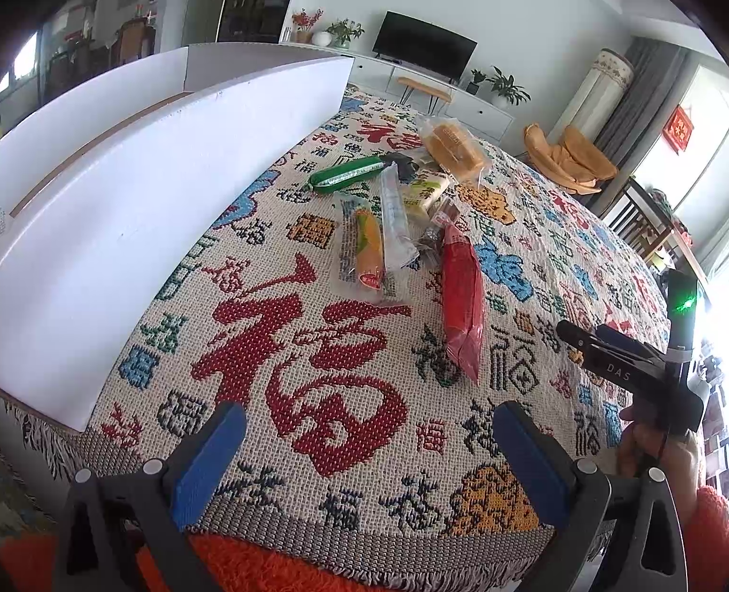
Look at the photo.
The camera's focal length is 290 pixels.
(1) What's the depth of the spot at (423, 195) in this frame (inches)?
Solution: 10.8 inches
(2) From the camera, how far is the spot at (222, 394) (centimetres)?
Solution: 13.5 centimetres
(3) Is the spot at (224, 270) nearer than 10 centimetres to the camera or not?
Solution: no
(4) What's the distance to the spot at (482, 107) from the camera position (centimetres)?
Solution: 220.4 centimetres
